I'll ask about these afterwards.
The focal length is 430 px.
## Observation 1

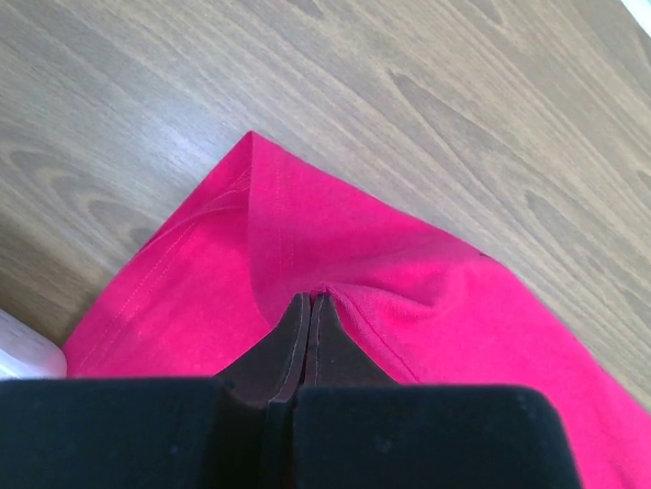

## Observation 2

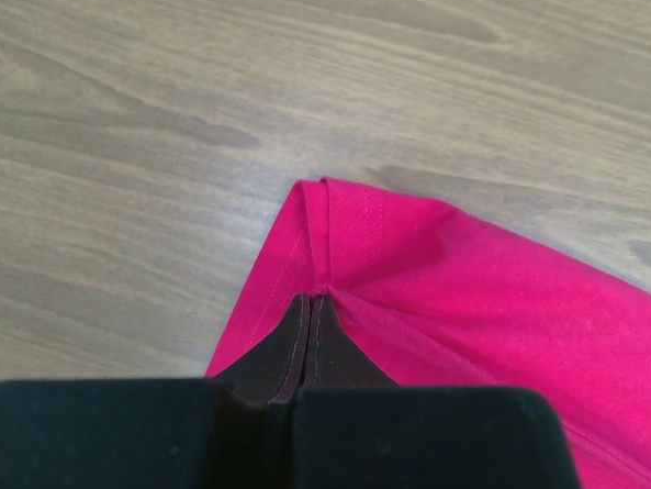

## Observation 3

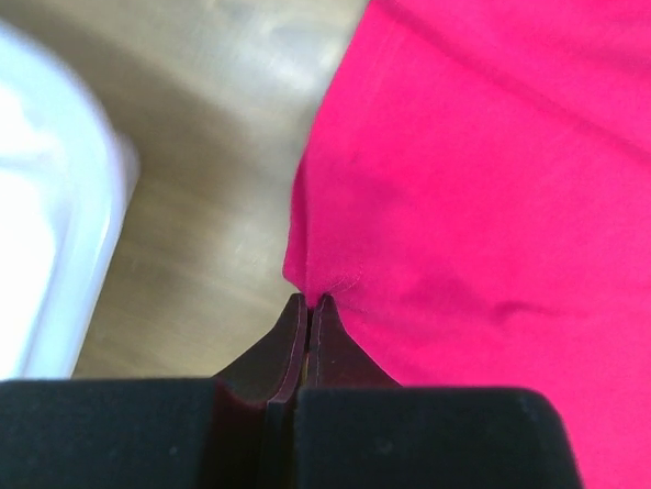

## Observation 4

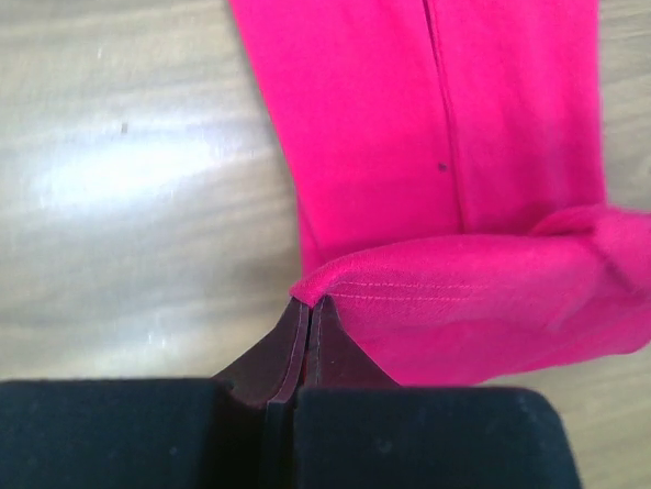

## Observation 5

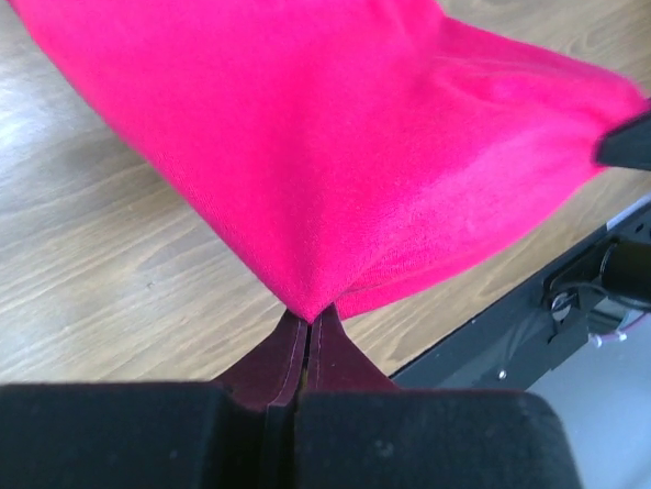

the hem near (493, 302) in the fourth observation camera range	17.4 centimeters.
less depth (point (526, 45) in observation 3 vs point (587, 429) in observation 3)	Point (526, 45) in observation 3.
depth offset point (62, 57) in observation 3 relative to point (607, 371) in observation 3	-3.1 centimeters.
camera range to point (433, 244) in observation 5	15.7 centimeters.
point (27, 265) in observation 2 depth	20.2 centimeters.
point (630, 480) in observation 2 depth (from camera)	21.0 centimeters.
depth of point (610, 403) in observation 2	20.3 centimeters.
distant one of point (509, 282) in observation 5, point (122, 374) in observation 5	Point (509, 282) in observation 5.
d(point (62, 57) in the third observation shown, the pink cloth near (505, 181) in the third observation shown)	22.3 centimeters.
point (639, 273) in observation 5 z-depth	42.1 centimeters.
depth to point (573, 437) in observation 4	27.4 centimeters.
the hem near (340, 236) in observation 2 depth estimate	19.8 centimeters.
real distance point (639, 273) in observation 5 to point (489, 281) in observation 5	16.3 centimeters.
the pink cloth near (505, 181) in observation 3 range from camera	21.2 centimeters.
